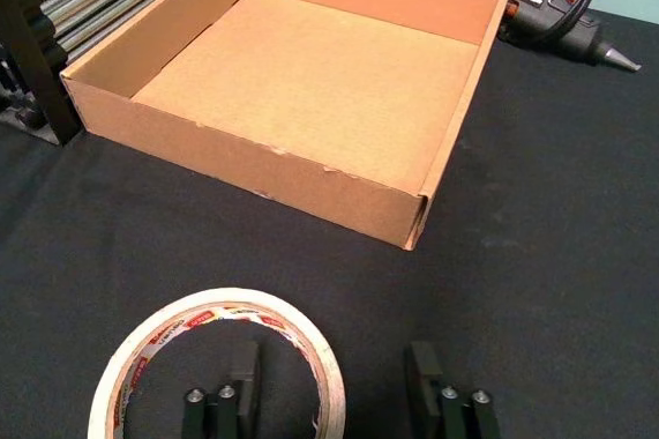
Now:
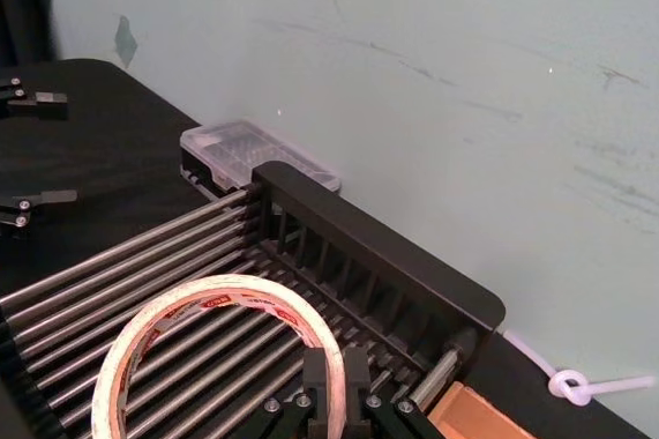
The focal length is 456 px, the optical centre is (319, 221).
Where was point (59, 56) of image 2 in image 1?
out of view
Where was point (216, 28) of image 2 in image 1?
out of view
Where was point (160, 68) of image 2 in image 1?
out of view
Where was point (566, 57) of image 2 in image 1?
out of view
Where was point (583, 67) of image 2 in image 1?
out of view
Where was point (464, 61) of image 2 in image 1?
out of view
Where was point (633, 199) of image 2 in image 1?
out of view
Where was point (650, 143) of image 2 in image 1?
out of view
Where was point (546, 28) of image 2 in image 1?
out of view
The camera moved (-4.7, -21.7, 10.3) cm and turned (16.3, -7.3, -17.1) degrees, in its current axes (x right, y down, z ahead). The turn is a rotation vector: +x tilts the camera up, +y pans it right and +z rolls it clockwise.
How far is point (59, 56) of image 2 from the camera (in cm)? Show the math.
Match in image 1: out of view, so can't triangulate
Estimated depth: about 90.8 cm
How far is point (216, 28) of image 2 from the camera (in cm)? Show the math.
Match in image 1: out of view, so can't triangulate
Estimated depth: about 51.7 cm
